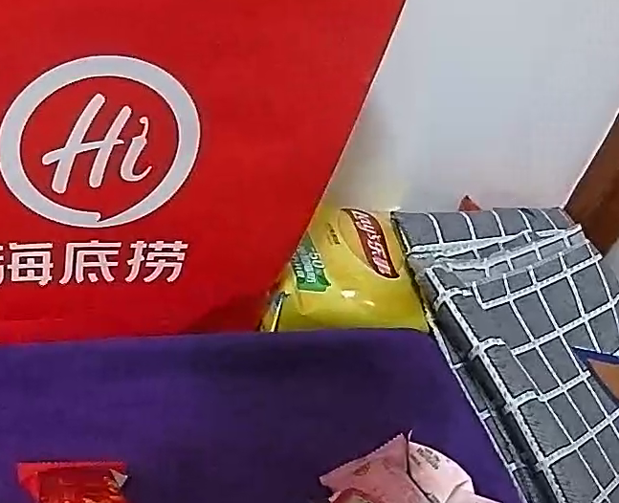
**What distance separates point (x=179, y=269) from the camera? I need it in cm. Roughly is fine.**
Approximately 29 centimetres

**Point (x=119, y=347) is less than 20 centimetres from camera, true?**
No

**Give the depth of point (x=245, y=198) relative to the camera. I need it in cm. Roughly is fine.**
Approximately 28 centimetres

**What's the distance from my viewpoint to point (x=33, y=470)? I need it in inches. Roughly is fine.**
Approximately 10 inches

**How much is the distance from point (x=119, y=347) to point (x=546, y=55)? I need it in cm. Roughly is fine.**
Approximately 43 centimetres

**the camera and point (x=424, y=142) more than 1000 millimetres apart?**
No

